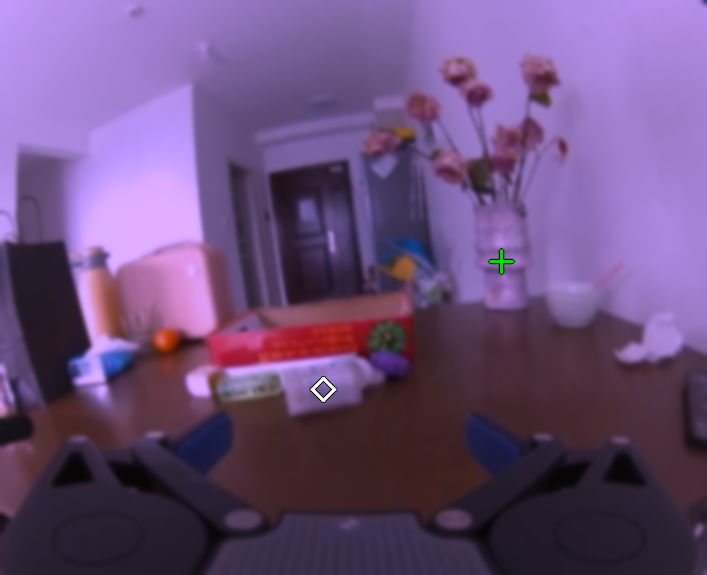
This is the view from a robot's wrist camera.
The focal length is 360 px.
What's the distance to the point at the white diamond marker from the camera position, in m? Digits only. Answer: 0.37
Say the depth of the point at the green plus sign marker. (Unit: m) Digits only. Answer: 0.73
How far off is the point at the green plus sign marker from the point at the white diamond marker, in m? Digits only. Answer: 0.53
